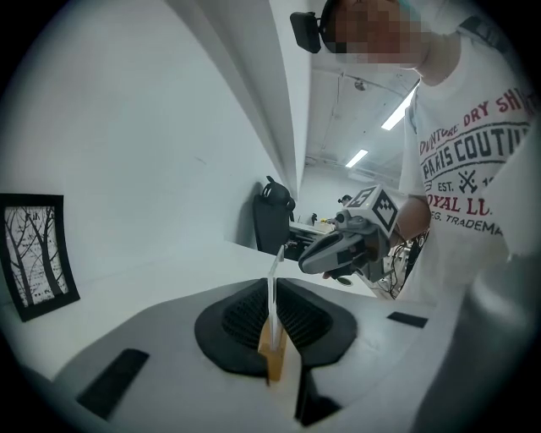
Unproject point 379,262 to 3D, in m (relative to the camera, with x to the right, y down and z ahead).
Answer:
(0.190, 0.082, 0.177)

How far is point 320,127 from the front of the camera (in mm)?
2522

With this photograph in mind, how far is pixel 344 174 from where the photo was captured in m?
4.30

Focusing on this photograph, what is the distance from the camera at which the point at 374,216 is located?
16.5cm

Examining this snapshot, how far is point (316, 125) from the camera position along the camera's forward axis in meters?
2.51

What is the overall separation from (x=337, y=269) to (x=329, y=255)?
0.06m

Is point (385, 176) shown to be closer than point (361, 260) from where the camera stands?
No

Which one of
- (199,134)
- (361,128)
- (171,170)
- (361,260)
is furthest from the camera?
(361,128)

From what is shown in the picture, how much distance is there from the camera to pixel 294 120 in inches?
27.49

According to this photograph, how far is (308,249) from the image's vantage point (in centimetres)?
21.6

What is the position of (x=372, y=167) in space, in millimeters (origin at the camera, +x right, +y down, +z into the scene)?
(3419, -1659, 3518)

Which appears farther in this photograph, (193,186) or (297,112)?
(297,112)

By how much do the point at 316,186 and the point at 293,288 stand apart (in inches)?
189.45

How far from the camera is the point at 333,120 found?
2199mm

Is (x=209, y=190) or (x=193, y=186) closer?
(x=193, y=186)

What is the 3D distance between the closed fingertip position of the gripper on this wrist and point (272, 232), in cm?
79.6

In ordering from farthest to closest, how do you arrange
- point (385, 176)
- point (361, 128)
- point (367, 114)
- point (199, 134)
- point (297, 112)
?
point (385, 176)
point (361, 128)
point (367, 114)
point (297, 112)
point (199, 134)

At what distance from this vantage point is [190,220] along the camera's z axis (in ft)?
1.11

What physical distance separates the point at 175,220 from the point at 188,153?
175 mm

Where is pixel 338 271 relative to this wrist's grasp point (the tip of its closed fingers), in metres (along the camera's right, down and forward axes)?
(0.115, 0.049, 0.098)

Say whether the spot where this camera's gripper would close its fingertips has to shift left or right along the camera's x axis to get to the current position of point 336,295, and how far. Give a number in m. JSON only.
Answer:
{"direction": "right", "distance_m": 0.034}

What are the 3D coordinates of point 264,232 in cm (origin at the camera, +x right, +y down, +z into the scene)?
(-4.3, 10.3, 75.8)

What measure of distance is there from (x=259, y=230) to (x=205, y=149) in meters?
0.48

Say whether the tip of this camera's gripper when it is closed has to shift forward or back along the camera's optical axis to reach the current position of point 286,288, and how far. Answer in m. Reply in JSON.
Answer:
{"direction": "back", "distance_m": 0.022}

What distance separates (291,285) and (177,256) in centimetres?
35.5

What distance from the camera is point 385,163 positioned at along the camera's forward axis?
10.047 feet

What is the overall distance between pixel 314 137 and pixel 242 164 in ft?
10.79
